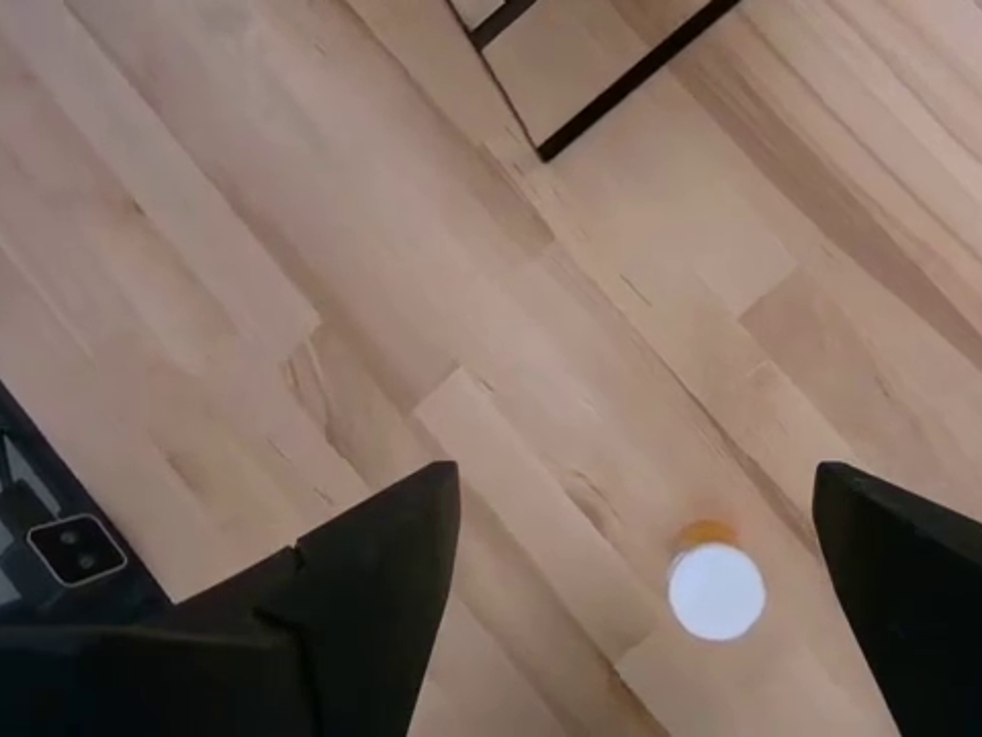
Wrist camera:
[request] Under 5 inches from my fingertips to the white cap? Return a boolean.
[reply] false
